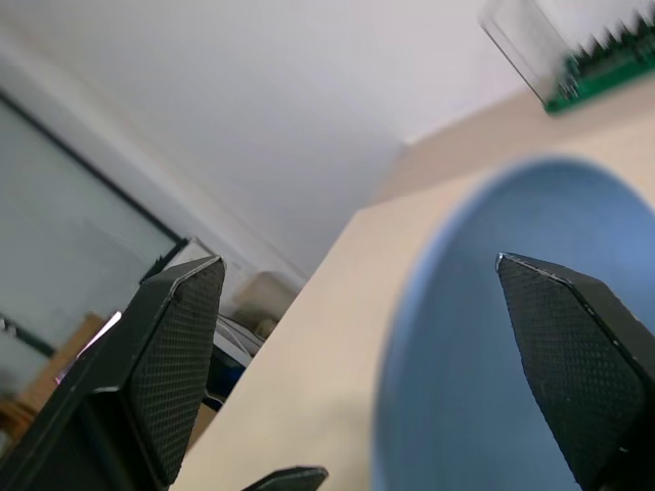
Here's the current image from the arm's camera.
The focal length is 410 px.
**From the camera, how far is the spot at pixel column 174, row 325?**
0.071 m

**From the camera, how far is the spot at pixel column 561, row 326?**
0.076 m

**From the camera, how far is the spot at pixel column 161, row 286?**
0.074 m

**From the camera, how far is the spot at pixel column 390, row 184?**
0.782 m

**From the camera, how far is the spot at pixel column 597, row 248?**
0.152 m

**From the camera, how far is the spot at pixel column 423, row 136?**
0.818 m

